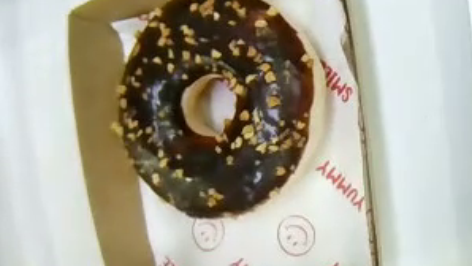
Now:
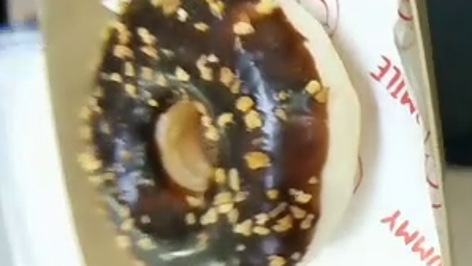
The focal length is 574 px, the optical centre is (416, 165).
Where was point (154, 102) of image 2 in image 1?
moved
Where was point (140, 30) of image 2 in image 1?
moved
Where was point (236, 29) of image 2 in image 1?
moved
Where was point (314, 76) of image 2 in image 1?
moved
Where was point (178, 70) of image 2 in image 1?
moved
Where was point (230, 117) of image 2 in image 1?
moved
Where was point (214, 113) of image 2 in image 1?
moved
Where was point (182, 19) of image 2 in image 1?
moved
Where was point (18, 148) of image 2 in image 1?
out of view
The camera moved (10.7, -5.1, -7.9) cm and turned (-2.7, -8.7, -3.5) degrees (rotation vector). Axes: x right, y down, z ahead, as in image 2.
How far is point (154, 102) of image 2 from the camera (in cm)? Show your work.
In image 1: it moved, so can't triangulate
Depth by eye ~ 13.5 cm
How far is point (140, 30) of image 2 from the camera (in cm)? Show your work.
In image 1: it moved, so can't triangulate
Depth by eye ~ 13.0 cm
